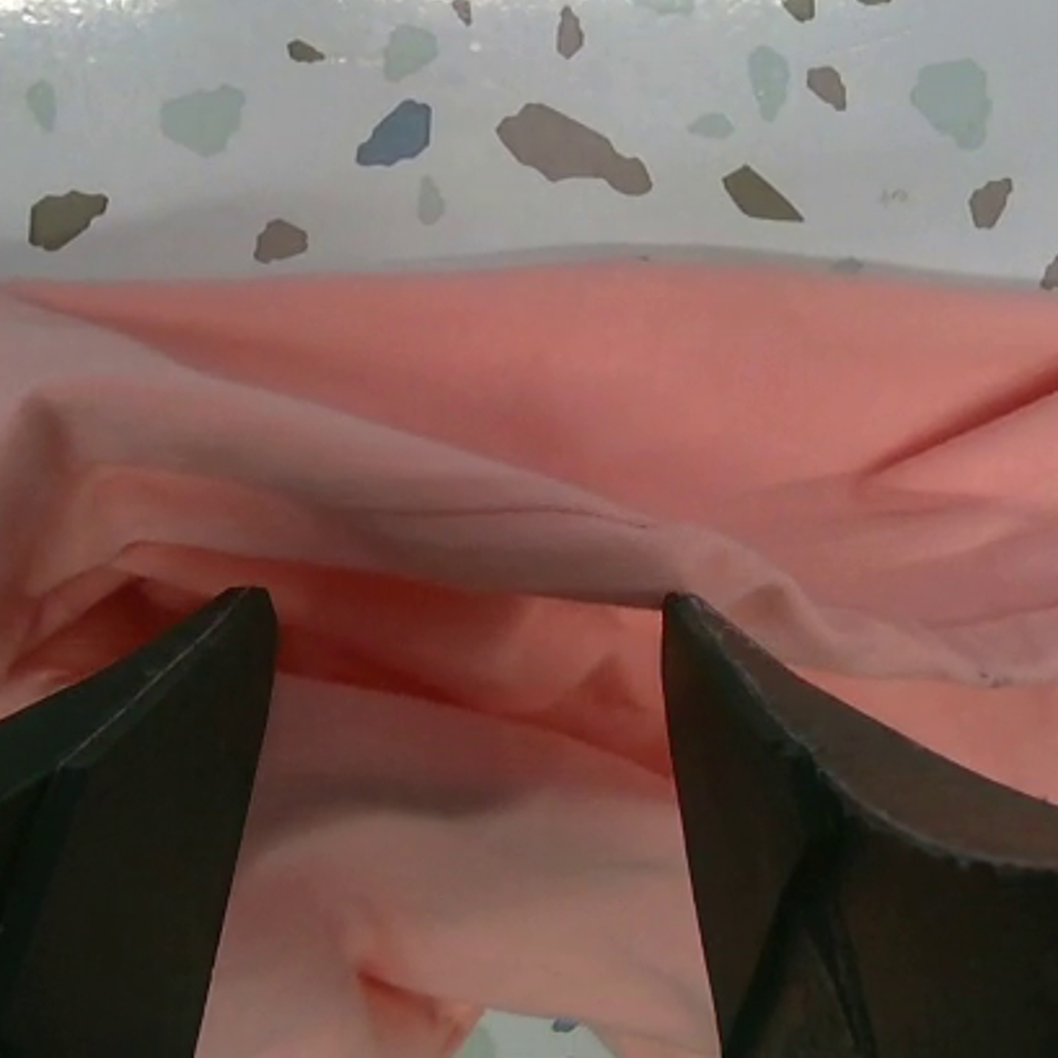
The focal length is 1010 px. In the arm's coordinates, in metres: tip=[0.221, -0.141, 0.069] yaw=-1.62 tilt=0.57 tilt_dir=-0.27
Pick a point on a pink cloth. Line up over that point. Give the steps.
Pink cloth: pixel (1025, 521)
Going straight down, the gripper lands at: (451, 551)
Offset right in the picture ≈ 0.128 m
Offset up in the picture ≈ -0.012 m (as if seen from straight overhead; perspective puts the point's pixel above the landing spot)
Picture right, in the arm's axes = (cos(yaw), sin(yaw)) = (cos(-1.62), sin(-1.62)) = (-0.049, -0.999)
Picture up, in the arm's axes = (-sin(yaw), cos(yaw)) = (0.999, -0.049)
Move = offset right × picture right + offset up × picture up = 0.128 × (-0.049, -0.999) + (-0.012) × (0.999, -0.049) = (-0.018, -0.127) m
Target = tip + move = (0.221, -0.141) + (-0.018, -0.127) = (0.203, -0.268) m
Length of the move = √((-0.018)² + (-0.127)²) = 0.128 m
Lined up already (within 0.02 m)? 0.128 ≥ 0.02, so no
